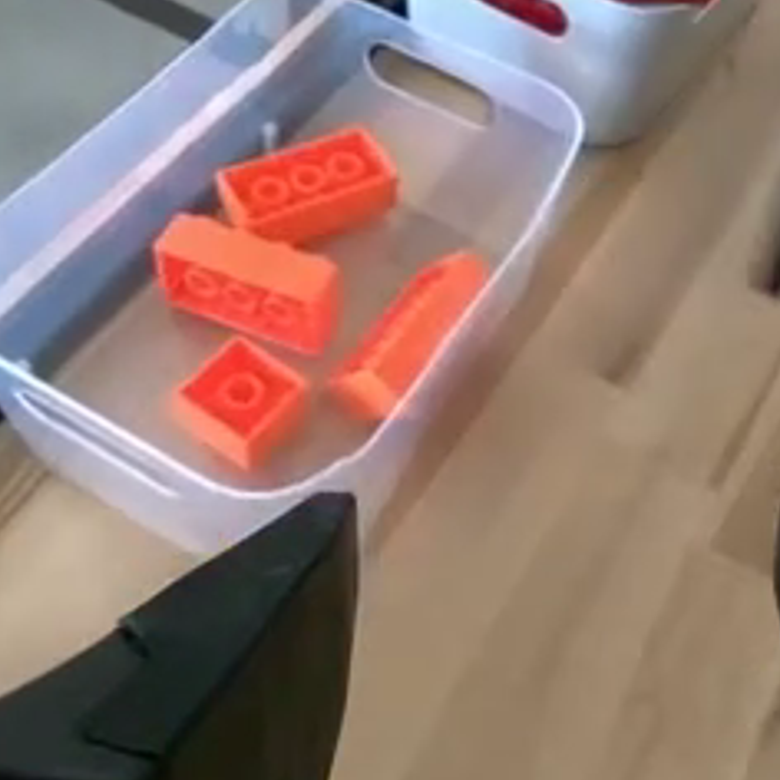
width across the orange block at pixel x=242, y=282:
3 cm
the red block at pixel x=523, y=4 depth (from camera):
46 cm
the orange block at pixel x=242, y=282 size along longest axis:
7 cm
